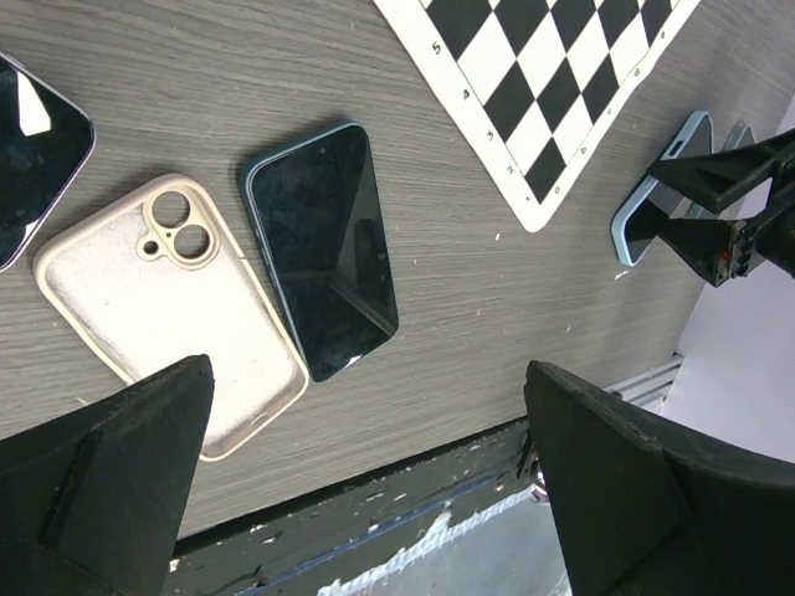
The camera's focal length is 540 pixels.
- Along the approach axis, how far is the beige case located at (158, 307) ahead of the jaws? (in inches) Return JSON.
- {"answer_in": 2.9}
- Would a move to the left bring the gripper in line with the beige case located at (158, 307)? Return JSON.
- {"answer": true}
